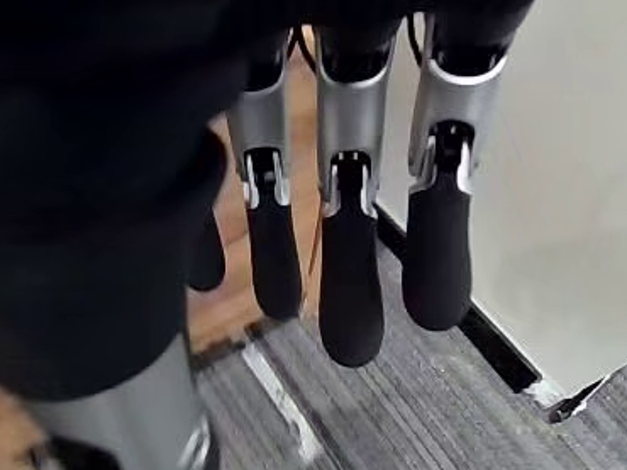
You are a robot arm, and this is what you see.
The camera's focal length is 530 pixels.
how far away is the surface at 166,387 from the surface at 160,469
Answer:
About 1.7 cm
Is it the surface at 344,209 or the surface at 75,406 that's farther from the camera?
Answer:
The surface at 344,209
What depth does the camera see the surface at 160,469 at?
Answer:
About 8.3 cm
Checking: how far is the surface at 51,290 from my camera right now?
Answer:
About 5.9 cm
